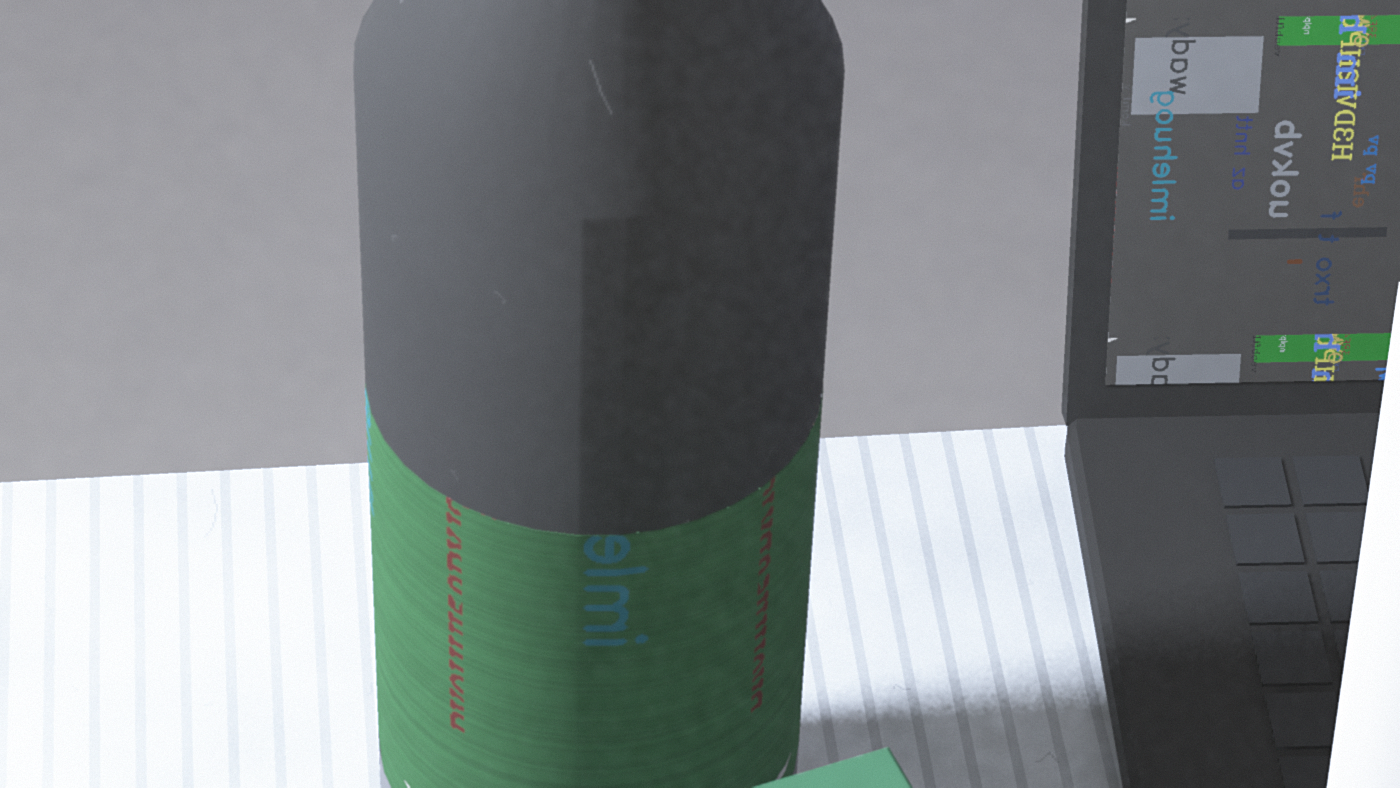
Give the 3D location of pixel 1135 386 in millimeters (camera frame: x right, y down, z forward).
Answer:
(105, -2, 977)

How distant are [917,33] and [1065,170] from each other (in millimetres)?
139

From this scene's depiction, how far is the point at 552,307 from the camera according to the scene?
70.9cm

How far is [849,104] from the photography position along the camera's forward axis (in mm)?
2237

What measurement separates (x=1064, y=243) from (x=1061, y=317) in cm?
5.9

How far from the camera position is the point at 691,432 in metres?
0.73

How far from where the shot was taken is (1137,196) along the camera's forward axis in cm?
95.5

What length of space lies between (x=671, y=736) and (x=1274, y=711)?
0.18 meters

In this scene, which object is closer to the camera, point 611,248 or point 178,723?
point 611,248

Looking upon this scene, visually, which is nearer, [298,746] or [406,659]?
[406,659]

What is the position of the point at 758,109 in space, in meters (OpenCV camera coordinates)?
(0.010, -0.049, 0.700)

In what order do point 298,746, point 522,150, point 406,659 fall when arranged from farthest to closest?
point 298,746 > point 406,659 > point 522,150

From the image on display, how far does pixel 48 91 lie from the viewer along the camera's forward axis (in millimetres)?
2225

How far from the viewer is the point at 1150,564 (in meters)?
0.94

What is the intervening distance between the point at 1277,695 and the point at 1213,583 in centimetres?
3.7

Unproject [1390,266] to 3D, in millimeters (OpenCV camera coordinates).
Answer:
(165, -30, 967)

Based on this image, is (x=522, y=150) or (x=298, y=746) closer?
(x=522, y=150)

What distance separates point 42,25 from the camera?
226.7cm

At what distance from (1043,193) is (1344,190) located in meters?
1.23

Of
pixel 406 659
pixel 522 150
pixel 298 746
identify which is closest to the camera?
pixel 522 150

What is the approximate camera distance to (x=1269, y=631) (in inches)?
36.61

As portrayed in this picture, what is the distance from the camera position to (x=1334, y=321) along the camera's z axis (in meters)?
0.97

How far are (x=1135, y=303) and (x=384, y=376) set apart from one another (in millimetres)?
271
